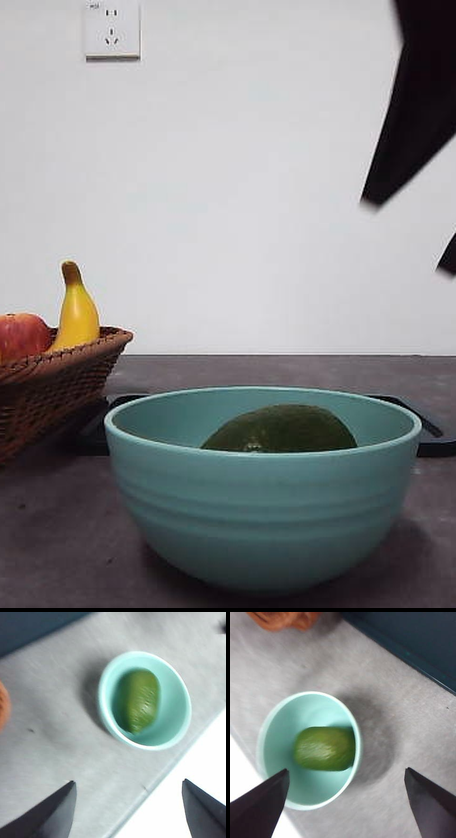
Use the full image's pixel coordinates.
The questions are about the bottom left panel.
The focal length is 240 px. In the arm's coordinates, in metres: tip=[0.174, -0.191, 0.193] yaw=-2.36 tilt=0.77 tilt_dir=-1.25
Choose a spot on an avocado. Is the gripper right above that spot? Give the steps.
Avocado: at (139, 700)
Spot straight below the gripper: (71, 798)
Offset right in the picture ≈ 0.065 m
Offset up in the picture ≈ 0.113 m
Picture right, in the arm's axes = (cos(yaw), sin(yaw)) = (cos(-2.36), sin(-2.36)) = (-0.710, -0.704)
Picture up, in the arm's axes = (-sin(yaw), cos(yaw)) = (0.704, -0.710)
Move = offset right × picture right + offset up × picture up = 0.065 × (-0.710, -0.704) + 0.113 × (0.704, -0.710) = (0.033, -0.126) m
Target = tip + move = (0.174, -0.191) + (0.033, -0.126) = (0.207, -0.317) m
Length of the move = √(0.033² + (-0.126)²) = 0.130 m
Lined up (within 0.02 m)? 0.130 ≥ 0.02, so no
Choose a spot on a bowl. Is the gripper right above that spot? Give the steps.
Bowl: at (176, 707)
Spot straight below the gripper: (71, 798)
Offset right in the picture ≈ 0.124 m
Offset up in the picture ≈ 0.116 m
Picture right, in the arm's axes = (cos(yaw), sin(yaw)) = (cos(-2.36), sin(-2.36)) = (-0.710, -0.704)
Picture up, in the arm's axes = (-sin(yaw), cos(yaw)) = (0.704, -0.710)
Move = offset right × picture right + offset up × picture up = 0.124 × (-0.710, -0.704) + 0.116 × (0.704, -0.710) = (-0.006, -0.170) m
Target = tip + move = (0.174, -0.191) + (-0.006, -0.170) = (0.168, -0.361) m
Length of the move = √((-0.006)² + (-0.170)²) = 0.170 m
Lined up (within 0.02 m)? 0.170 ≥ 0.02, so no
